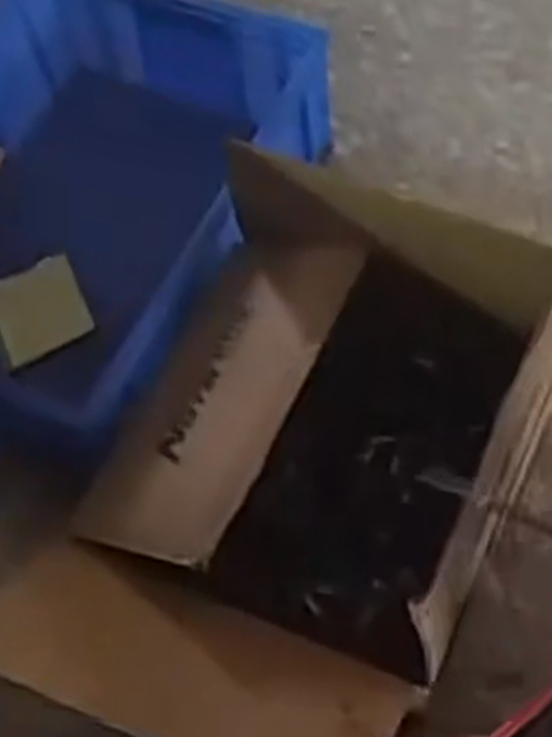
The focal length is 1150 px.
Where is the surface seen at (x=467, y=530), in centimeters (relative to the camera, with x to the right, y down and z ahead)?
(13.1, 11.1, 78.5)

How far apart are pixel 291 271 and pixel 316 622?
11.25 inches

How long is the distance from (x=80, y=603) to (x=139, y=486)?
0.110m

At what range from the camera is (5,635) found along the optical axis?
0.795 metres

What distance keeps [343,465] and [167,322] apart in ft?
0.633

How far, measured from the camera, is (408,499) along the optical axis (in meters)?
0.969

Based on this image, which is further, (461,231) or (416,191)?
(416,191)

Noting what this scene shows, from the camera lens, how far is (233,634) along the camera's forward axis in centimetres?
84.4

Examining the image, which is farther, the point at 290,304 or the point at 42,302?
the point at 42,302

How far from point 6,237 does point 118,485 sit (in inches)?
16.07

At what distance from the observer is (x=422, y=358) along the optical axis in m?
1.002

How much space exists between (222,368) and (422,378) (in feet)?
0.599

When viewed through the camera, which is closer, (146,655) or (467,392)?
(146,655)

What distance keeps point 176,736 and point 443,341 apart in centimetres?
41.5

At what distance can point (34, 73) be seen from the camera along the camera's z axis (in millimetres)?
1286

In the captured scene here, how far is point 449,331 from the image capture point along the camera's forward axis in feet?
3.302

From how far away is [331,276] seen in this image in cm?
92.9

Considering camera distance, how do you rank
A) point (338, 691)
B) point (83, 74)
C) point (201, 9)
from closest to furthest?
point (338, 691), point (201, 9), point (83, 74)

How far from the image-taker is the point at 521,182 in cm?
119.8

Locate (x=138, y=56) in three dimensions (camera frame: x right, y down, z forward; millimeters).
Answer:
(-148, -335, 1231)

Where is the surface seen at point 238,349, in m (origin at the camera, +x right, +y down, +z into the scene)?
(-0.030, -0.016, 0.944)

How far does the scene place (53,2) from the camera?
1.216 m

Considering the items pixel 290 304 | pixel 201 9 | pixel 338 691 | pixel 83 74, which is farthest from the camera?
pixel 83 74
